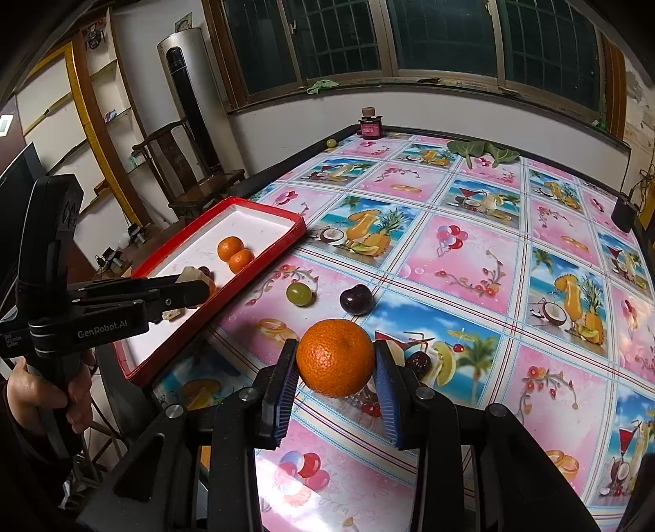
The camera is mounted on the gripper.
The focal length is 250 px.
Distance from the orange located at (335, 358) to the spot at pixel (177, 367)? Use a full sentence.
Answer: The distance from the spot at pixel (177, 367) to the orange located at (335, 358) is 0.225 m.
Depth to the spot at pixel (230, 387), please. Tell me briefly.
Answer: The spot at pixel (230, 387) sits 0.206 m from the camera.
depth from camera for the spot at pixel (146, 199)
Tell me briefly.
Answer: The depth of the spot at pixel (146, 199) is 1.567 m.
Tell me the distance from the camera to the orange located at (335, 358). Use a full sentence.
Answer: In this image, the depth of the orange located at (335, 358) is roughly 0.097 m.
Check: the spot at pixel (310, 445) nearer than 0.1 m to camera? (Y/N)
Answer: N
